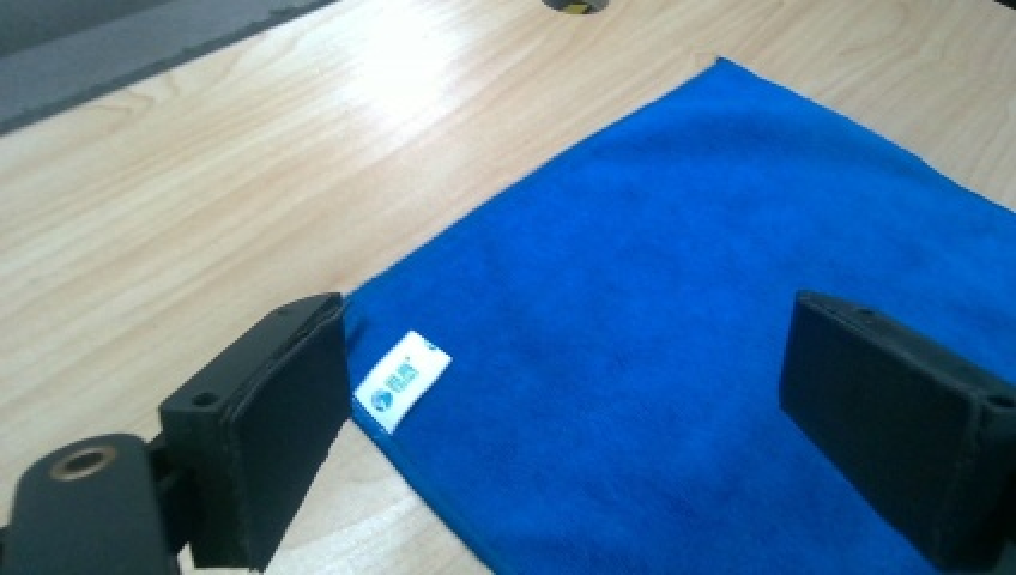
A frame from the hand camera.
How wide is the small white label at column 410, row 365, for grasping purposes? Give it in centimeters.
2.0 cm
